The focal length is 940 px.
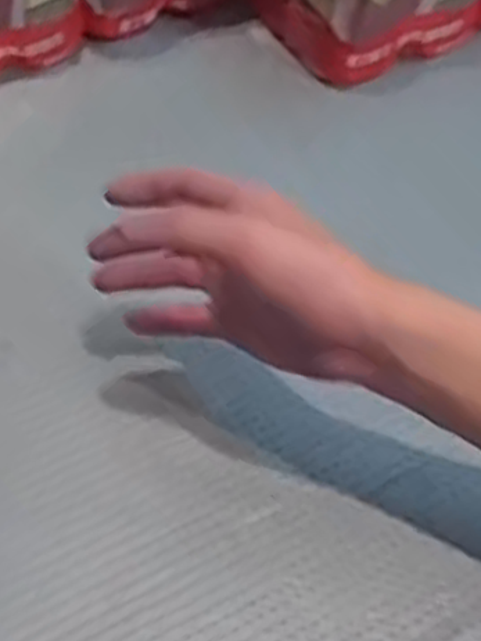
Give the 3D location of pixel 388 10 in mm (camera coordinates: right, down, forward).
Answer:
(98, -207, 694)

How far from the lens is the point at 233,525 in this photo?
0.500 m

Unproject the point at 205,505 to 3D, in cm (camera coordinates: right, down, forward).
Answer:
(-1.9, 10.2, 50.6)

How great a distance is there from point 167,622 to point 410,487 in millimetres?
157

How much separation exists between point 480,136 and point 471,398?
0.399 metres

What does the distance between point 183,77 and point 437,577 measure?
0.419 meters

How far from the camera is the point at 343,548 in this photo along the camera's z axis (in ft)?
1.624

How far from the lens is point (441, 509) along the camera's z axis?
519 millimetres

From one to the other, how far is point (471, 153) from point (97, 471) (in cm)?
42.1

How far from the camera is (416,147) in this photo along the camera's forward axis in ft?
2.511

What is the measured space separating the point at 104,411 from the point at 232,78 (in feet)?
1.022

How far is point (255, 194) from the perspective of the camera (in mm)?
448

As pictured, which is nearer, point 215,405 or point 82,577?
point 82,577

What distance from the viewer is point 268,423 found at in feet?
1.782

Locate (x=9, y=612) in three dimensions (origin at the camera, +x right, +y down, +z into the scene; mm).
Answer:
(-120, 151, 462)

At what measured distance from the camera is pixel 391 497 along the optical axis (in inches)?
20.46

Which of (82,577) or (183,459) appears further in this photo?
(183,459)

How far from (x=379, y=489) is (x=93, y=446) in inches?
6.35

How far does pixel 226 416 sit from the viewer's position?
0.542 meters

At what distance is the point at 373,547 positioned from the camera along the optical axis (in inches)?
19.55
